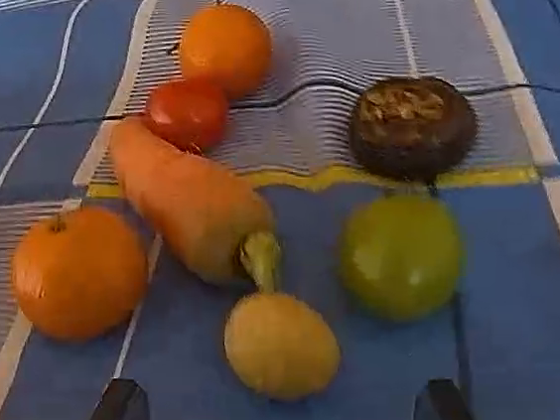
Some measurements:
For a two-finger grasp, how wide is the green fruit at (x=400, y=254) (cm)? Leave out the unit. 3.2
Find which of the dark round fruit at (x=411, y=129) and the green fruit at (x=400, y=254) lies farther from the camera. dark round fruit
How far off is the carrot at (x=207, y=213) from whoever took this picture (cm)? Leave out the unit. 16.8
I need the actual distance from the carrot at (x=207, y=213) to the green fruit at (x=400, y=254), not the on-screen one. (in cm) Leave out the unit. 5.4
